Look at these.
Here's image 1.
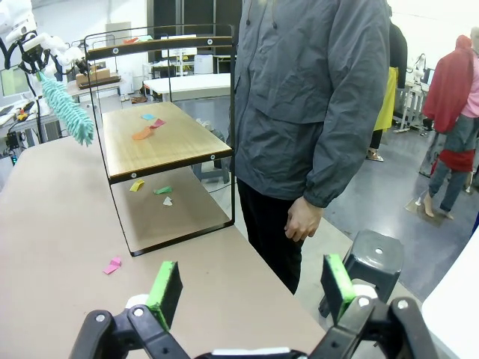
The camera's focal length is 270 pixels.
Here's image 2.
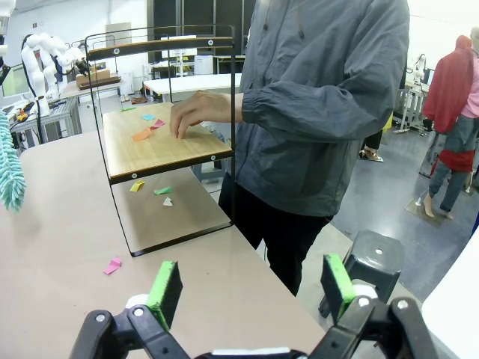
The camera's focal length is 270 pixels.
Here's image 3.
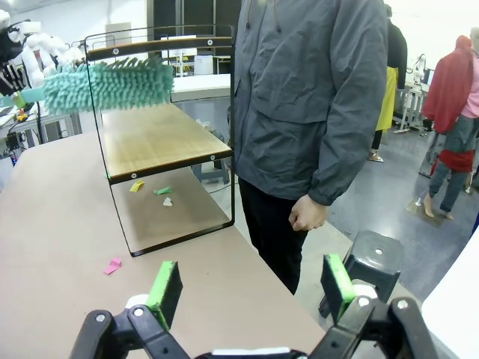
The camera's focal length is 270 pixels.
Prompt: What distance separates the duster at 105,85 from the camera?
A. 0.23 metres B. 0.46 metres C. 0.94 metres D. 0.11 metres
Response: B

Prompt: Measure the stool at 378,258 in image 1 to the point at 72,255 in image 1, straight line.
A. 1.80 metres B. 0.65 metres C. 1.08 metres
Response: C

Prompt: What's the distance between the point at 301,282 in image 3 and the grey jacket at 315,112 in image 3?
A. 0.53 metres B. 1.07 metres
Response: B

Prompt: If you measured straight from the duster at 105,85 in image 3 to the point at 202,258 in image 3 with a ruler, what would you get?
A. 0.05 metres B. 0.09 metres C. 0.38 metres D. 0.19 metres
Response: C

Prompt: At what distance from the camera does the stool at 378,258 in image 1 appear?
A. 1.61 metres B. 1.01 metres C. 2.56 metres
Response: B

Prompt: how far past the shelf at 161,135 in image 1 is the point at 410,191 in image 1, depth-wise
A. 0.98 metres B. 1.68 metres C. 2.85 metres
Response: B

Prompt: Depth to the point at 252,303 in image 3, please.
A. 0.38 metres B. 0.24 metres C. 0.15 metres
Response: A

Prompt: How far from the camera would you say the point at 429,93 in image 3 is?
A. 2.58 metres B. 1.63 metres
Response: B

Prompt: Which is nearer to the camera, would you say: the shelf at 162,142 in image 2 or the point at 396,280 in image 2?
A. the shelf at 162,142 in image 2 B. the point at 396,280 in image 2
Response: A

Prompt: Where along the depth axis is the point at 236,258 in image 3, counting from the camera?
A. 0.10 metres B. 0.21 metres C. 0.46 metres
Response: C

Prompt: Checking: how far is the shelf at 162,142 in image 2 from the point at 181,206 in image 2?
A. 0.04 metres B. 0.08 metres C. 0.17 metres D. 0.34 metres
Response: C

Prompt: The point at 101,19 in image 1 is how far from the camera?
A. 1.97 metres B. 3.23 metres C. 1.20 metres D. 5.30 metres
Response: D

